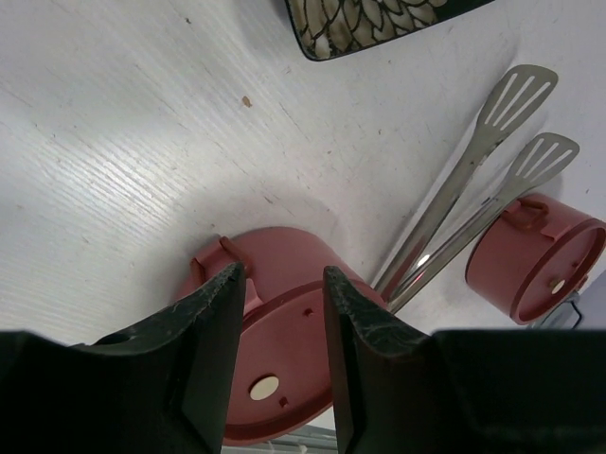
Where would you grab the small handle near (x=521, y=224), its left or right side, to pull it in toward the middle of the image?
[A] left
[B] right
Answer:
A
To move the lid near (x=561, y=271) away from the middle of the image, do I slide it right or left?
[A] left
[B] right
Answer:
B
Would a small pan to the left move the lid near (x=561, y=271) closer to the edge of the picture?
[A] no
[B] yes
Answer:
B
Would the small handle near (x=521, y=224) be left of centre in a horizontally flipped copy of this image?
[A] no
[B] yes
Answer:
B
